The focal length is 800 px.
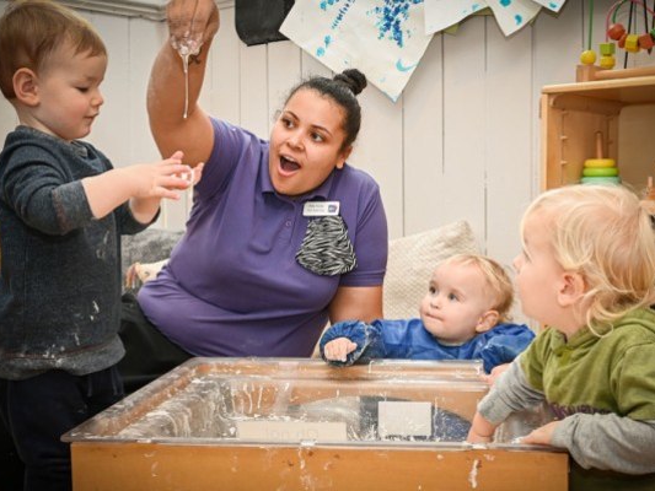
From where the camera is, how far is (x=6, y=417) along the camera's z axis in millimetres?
1283

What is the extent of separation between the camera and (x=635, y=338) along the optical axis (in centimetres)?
89

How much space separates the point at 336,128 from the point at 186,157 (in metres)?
0.33

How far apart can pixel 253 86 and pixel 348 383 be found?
2.09 m

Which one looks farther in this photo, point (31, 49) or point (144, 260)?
point (144, 260)

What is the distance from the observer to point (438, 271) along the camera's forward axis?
1704 millimetres

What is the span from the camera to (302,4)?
9.20 ft

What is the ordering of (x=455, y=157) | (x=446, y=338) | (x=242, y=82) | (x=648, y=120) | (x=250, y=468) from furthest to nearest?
1. (x=242, y=82)
2. (x=455, y=157)
3. (x=648, y=120)
4. (x=446, y=338)
5. (x=250, y=468)

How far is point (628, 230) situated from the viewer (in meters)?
0.95

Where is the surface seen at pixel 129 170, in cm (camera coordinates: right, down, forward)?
(-27, -10, 108)

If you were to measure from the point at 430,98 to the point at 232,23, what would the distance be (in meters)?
0.95

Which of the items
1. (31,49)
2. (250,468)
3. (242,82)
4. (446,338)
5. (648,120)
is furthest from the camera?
(242,82)

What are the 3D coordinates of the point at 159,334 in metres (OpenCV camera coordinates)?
(-0.35, 0.18, 1.67)

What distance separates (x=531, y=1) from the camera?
232 cm

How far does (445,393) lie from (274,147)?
0.73 m

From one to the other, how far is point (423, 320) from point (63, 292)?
0.75 m

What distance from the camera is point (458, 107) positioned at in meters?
2.61

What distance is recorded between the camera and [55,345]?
119 centimetres

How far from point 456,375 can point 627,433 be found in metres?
0.42

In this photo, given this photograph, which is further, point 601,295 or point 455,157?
point 455,157

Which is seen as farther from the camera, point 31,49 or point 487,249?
point 487,249

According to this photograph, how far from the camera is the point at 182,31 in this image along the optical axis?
4.73ft

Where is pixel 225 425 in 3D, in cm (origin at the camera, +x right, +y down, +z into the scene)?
(-15, 27, 121)
